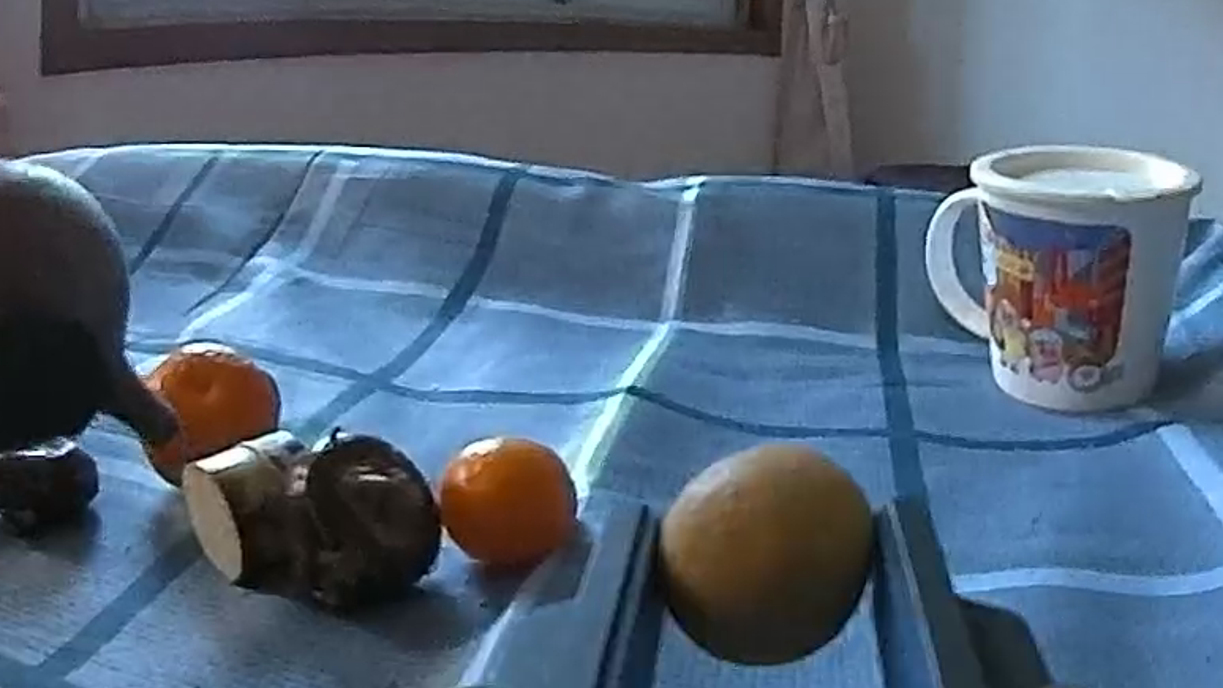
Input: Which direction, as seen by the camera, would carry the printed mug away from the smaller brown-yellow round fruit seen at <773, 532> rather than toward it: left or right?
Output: right
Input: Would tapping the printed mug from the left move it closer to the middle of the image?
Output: no
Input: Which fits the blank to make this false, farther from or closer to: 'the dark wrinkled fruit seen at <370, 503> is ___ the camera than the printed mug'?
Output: farther from
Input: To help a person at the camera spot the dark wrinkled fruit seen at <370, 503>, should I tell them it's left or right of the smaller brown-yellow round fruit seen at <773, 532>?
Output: left
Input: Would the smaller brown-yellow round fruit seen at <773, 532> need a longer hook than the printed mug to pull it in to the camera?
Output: no
